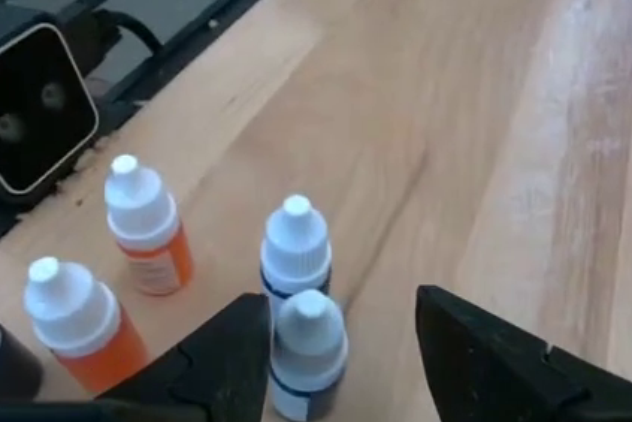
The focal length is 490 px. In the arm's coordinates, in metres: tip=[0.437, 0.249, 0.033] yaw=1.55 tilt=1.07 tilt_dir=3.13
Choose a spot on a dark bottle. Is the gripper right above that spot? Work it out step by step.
Dark bottle: pixel (296, 255)
Spot straight below the gripper: (337, 367)
Offset right in the image ≈ -0.010 m
Offset up in the image ≈ 0.011 m
Image right, in the arm's axes = (cos(yaw), sin(yaw)) = (cos(1.55), sin(1.55)) = (0.021, 1.000)
Image up, in the arm's axes = (-sin(yaw), cos(yaw)) = (-1.000, 0.021)
Move = offset right * image right + offset up * image up = -0.010 * (0.021, 1.000) + 0.011 * (-1.000, 0.021) = (-0.011, -0.010) m
Target = tip + move = (0.437, 0.249) + (-0.011, -0.010) = (0.426, 0.239) m
Distance to move = sqrt((-0.011)^2 + (-0.010)^2) = 0.015 m
Lined up (within 0.02 m)? 0.015 < 0.02, so yes
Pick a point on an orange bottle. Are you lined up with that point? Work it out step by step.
Orange bottle: pixel (150, 231)
Spot straight below the gripper: (337, 367)
Offset right in the image ≈ -0.048 m
Offset up in the image ≈ 0.022 m
Image right, in the arm's axes = (cos(yaw), sin(yaw)) = (cos(1.55), sin(1.55)) = (0.021, 1.000)
Image up, in the arm's axes = (-sin(yaw), cos(yaw)) = (-1.000, 0.021)
Move = offset right * image right + offset up * image up = -0.048 * (0.021, 1.000) + 0.022 * (-1.000, 0.021) = (-0.023, -0.048) m
Target = tip + move = (0.437, 0.249) + (-0.023, -0.048) = (0.414, 0.201) m
Distance to move = sqrt((-0.023)^2 + (-0.048)^2) = 0.053 m
Lined up (within 0.02 m)? 0.053 >= 0.02, so no
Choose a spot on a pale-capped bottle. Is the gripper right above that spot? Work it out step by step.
Pale-capped bottle: pixel (308, 352)
Spot straight below the gripper: (337, 367)
Offset right in the image ≈ -0.008 m
Offset up in the image ≈ -0.012 m (measured in the arm's xy plane; from this camera angle, the point appears above the landing spot)
Image right, in the arm's axes = (cos(yaw), sin(yaw)) = (cos(1.55), sin(1.55)) = (0.021, 1.000)
Image up, in the arm's axes = (-sin(yaw), cos(yaw)) = (-1.000, 0.021)
Move = offset right * image right + offset up * image up = -0.008 * (0.021, 1.000) + (-0.012) * (-1.000, 0.021) = (0.012, -0.008) m
Target = tip + move = (0.437, 0.249) + (0.012, -0.008) = (0.449, 0.241) m
Distance to move = sqrt(0.012^2 + (-0.008)^2) = 0.014 m
Lined up (within 0.02 m)? 0.014 < 0.02, so yes
